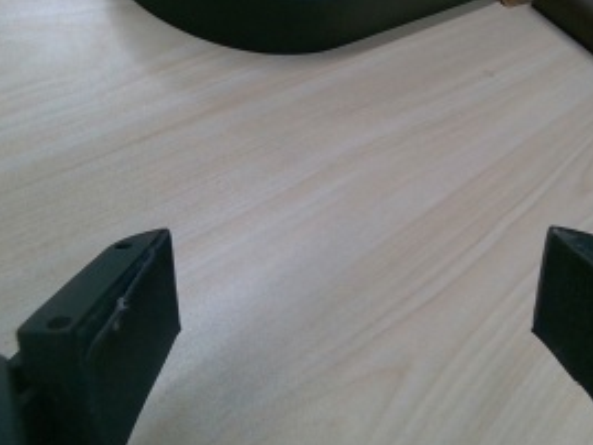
[INFO] the spot at pixel (104, 335) depth from viewpoint: 2.8 in
[INFO] the spot at pixel (135, 18) depth estimate: 8.4 in
[INFO] camera range to the spot at pixel (42, 205): 6.1 in
[INFO] the spot at pixel (263, 60) depth (from camera): 8.6 in
